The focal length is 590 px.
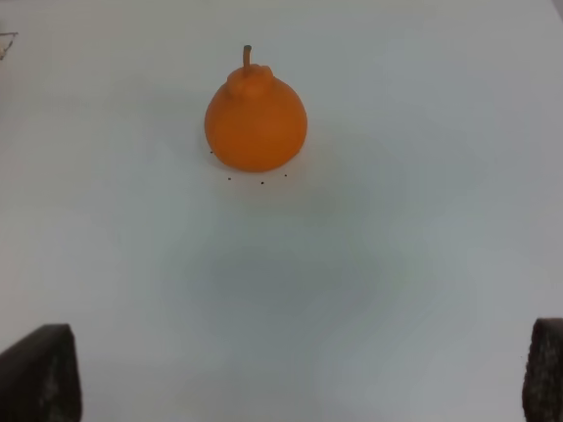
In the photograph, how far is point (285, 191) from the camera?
46.0cm

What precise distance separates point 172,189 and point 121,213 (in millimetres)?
44

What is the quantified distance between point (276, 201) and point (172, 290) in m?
0.106

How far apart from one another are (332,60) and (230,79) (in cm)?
15.9

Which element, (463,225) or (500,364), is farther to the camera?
(463,225)

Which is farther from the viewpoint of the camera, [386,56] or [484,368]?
[386,56]

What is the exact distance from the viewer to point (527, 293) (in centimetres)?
38.3

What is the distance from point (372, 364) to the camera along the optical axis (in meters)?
0.359

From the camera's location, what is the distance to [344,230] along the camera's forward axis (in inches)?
16.91

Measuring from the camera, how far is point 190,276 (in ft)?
1.356

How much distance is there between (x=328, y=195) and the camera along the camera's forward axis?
45.4cm

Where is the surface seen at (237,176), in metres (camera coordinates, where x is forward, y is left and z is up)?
(0.475, 0.036, 0.028)

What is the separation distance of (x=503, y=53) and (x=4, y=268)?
1.523ft

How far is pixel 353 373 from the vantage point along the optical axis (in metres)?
0.356

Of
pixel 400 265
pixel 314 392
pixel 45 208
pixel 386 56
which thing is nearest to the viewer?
pixel 314 392

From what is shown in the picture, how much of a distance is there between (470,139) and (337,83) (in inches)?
5.27

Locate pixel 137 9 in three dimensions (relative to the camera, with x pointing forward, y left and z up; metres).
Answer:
(0.665, 0.161, 0.225)

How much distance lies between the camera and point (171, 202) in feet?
1.518

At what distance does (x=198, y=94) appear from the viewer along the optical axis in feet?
1.812

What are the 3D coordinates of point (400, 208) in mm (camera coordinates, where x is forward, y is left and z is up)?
(439, -89, 2)

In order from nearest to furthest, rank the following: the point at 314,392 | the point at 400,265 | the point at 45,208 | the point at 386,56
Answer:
the point at 314,392
the point at 400,265
the point at 45,208
the point at 386,56

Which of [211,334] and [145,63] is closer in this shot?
[211,334]

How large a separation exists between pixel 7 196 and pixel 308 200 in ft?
0.808
